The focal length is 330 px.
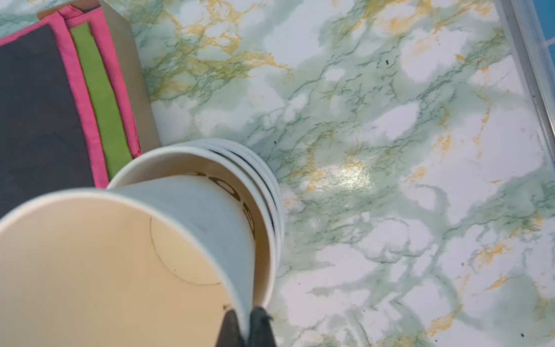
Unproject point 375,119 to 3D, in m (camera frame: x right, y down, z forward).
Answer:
(0.085, -0.047, 0.304)

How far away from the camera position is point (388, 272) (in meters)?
0.31

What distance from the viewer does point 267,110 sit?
30.5 cm

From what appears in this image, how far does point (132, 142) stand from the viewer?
0.27 meters

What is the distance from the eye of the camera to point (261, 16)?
0.30 metres

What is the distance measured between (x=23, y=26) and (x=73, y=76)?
119 millimetres

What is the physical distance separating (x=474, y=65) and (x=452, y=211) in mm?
119

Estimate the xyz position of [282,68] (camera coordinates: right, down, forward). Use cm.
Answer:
(0.4, -9.2, 30.3)

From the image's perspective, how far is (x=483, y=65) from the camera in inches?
11.81

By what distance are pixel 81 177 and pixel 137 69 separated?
105mm

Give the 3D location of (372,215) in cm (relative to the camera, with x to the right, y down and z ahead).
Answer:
(8.1, 3.2, 30.8)

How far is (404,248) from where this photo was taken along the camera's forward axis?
0.31 metres

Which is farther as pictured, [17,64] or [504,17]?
[504,17]

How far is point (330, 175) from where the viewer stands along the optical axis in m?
0.31

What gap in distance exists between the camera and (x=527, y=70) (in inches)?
13.40

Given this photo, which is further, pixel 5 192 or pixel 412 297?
pixel 412 297

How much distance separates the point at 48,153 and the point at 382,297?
0.31m

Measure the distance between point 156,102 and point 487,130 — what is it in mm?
293

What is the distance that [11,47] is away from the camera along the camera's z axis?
25.6 cm

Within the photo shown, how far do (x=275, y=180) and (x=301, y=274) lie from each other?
0.08 metres
